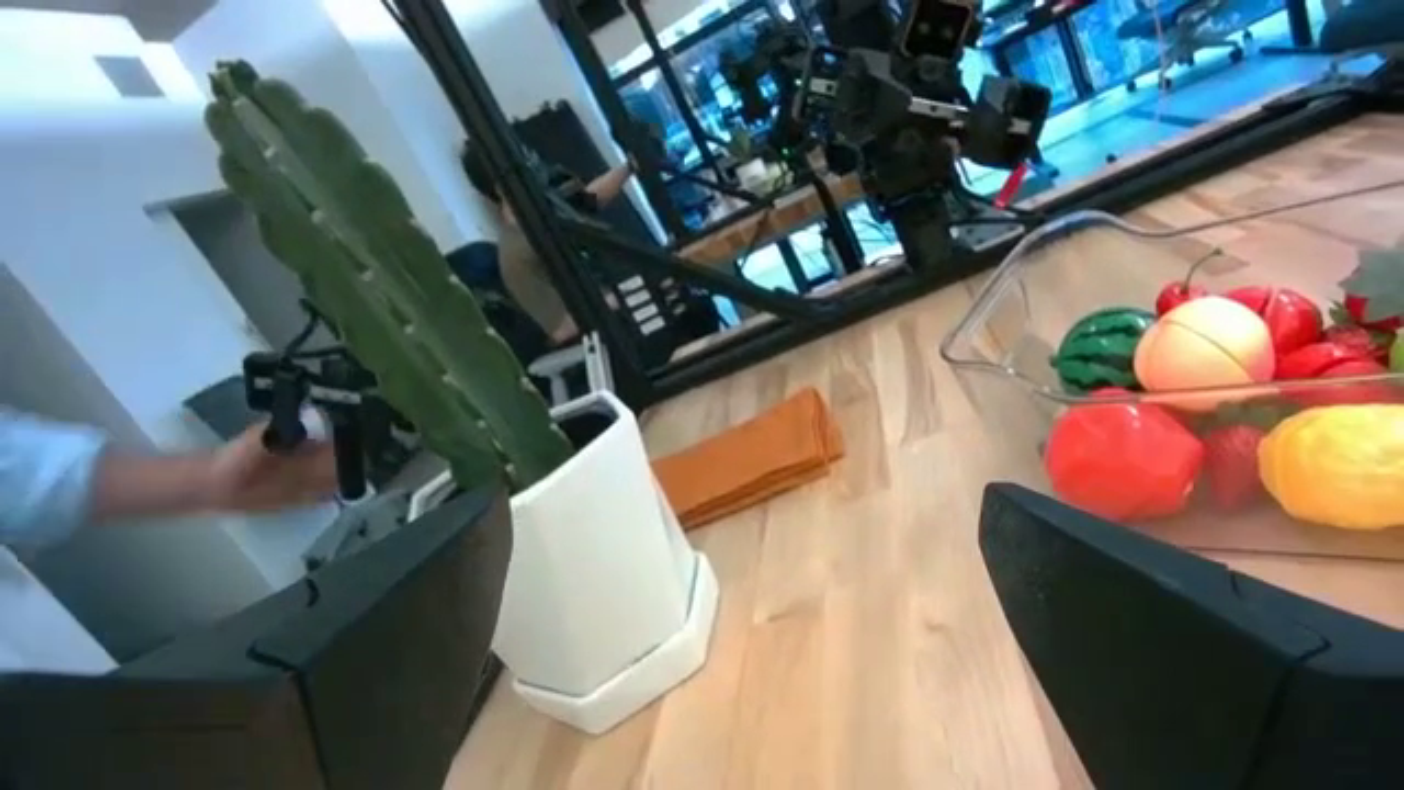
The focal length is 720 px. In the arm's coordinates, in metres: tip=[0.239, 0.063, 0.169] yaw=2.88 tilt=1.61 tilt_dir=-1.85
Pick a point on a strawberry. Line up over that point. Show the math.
Strawberry: pixel (1231, 442)
Going straight down, the gripper lands: below the picture
Error right in the picture ≈ 0.149 m
Error up in the picture ≈ 0.157 m
Picture right, in the arm's axes = (cos(yaw), sin(yaw)) = (cos(2.88), sin(2.88)) = (-0.966, 0.259)
Picture up, in the arm's axes = (-sin(yaw), cos(yaw)) = (-0.259, -0.966)
Move = error right · picture right + error up · picture up = 0.149 · (-0.966, 0.259) + 0.157 · (-0.259, -0.966) = (-0.185, -0.113) m
Target = tip + move = (0.239, 0.063) + (-0.185, -0.113) = (0.054, -0.050) m
Distance to move = √((-0.185)² + (-0.113)²) = 0.217 m
Already lined up (within 0.02 m)? 0.217 ≥ 0.02, so no
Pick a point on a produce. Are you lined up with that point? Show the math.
Produce: pixel (1124, 457)
Going straight down, the gripper lands: below the picture
Error right in the picture ≈ 0.120 m
Error up in the picture ≈ 0.183 m
Picture right, in the arm's axes = (cos(yaw), sin(yaw)) = (cos(2.88), sin(2.88)) = (-0.966, 0.259)
Picture up, in the arm's axes = (-sin(yaw), cos(yaw)) = (-0.259, -0.966)
Move = error right · picture right + error up · picture up = 0.120 · (-0.966, 0.259) + 0.183 · (-0.259, -0.966) = (-0.163, -0.146) m
Target = tip + move = (0.239, 0.063) + (-0.163, -0.146) = (0.076, -0.083) m
Distance to move = √((-0.163)² + (-0.146)²) = 0.219 m
Lined up (within 0.02 m)? 0.219 ≥ 0.02, so no
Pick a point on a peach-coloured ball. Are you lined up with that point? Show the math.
Peach-coloured ball: pixel (1207, 347)
Going straight down, the gripper lands: below the picture
Error right in the picture ≈ 0.172 m
Error up in the picture ≈ 0.197 m
Picture right, in the arm's axes = (cos(yaw), sin(yaw)) = (cos(2.88), sin(2.88)) = (-0.966, 0.259)
Picture up, in the arm's axes = (-sin(yaw), cos(yaw)) = (-0.259, -0.966)
Move = error right · picture right + error up · picture up = 0.172 · (-0.966, 0.259) + 0.197 · (-0.259, -0.966) = (-0.217, -0.146) m
Target = tip + move = (0.239, 0.063) + (-0.217, -0.146) = (0.022, -0.083) m
Distance to move = √((-0.217)² + (-0.146)²) = 0.262 m
Lined up (within 0.02 m)? 0.262 ≥ 0.02, so no
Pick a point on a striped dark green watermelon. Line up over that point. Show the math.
Striped dark green watermelon: pixel (1093, 363)
Going straight down, the gripper lands: below the picture
Error right in the picture ≈ 0.149 m
Error up in the picture ≈ 0.262 m
Picture right, in the arm's axes = (cos(yaw), sin(yaw)) = (cos(2.88), sin(2.88)) = (-0.966, 0.259)
Picture up, in the arm's axes = (-sin(yaw), cos(yaw)) = (-0.259, -0.966)
Move = error right · picture right + error up · picture up = 0.149 · (-0.966, 0.259) + 0.262 · (-0.259, -0.966) = (-0.212, -0.215) m
Target = tip + move = (0.239, 0.063) + (-0.212, -0.215) = (0.027, -0.152) m
Distance to move = √((-0.212)² + (-0.215)²) = 0.302 m
Already lined up (within 0.02 m)? 0.302 ≥ 0.02, so no
